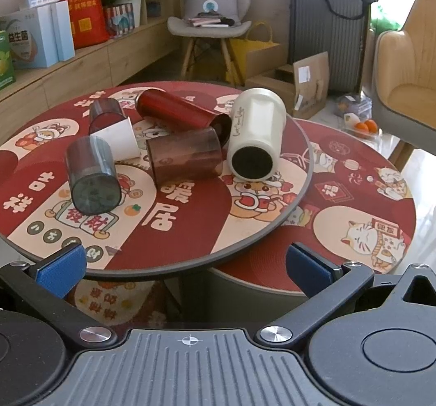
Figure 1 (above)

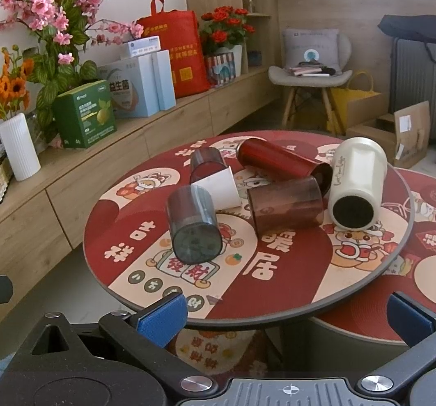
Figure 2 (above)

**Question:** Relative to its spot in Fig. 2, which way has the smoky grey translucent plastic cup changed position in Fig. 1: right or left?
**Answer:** left

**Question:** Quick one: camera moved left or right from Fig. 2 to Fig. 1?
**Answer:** right

